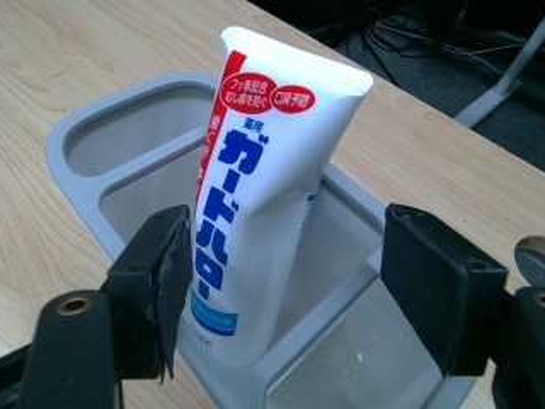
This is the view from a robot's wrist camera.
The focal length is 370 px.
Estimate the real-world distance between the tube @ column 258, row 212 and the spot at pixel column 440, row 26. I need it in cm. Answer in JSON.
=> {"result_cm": 189.2}
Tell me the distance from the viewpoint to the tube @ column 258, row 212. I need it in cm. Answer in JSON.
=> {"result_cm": 11.2}
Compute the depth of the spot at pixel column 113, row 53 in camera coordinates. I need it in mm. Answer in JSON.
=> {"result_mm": 344}
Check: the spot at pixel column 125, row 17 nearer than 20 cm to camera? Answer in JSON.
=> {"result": false}
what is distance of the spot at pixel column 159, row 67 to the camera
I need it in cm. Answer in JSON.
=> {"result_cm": 33.8}
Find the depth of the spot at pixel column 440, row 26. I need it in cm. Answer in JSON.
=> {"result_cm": 166.1}
